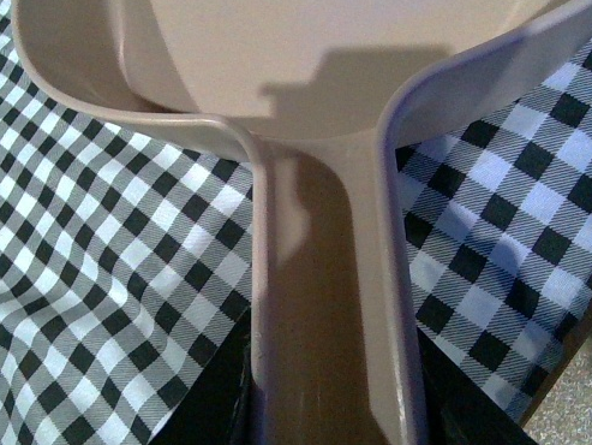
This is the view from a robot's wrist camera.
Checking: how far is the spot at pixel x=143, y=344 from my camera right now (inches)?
Approx. 7.5 in.
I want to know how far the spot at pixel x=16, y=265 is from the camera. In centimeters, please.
Approx. 23.5 cm.
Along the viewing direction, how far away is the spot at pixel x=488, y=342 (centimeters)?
Approx. 15.7 cm.
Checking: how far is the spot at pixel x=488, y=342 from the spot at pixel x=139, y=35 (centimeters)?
Approx. 18.4 cm.
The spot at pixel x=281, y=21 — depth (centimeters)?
Approx. 19.0 cm.
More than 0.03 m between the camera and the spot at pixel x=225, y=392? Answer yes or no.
Yes.
